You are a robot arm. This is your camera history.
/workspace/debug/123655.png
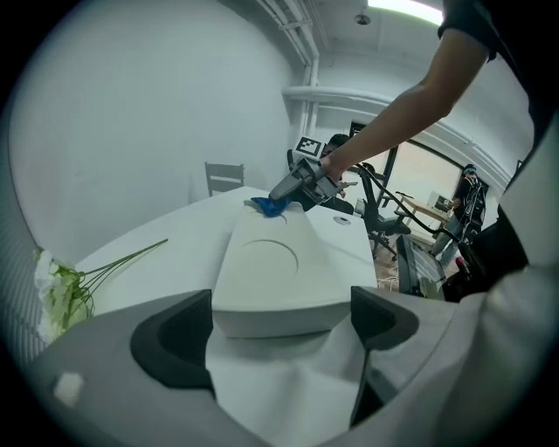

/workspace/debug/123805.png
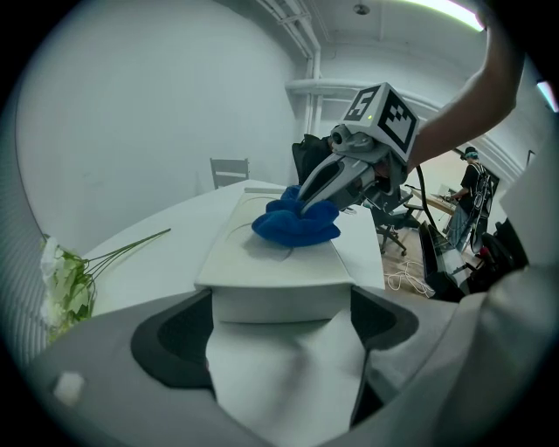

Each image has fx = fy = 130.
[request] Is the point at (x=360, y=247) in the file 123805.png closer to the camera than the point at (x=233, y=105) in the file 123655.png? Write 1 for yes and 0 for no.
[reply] 1
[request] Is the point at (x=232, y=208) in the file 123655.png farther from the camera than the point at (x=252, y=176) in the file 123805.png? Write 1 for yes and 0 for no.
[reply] 0
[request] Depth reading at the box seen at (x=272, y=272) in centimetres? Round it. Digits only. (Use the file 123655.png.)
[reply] 14
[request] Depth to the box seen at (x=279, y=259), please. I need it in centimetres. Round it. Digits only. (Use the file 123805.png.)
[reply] 12
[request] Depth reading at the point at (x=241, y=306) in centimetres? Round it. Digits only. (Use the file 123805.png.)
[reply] 11
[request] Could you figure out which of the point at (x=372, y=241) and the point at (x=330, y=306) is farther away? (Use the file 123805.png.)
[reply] point at (x=372, y=241)
